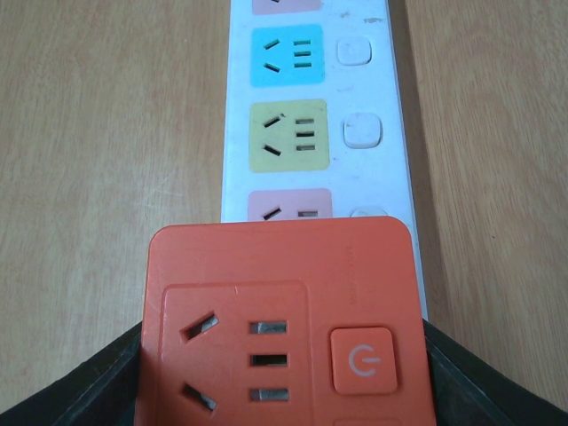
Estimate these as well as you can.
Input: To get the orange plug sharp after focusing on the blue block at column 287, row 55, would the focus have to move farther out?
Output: no
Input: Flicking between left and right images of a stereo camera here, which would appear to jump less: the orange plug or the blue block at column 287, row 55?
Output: the blue block
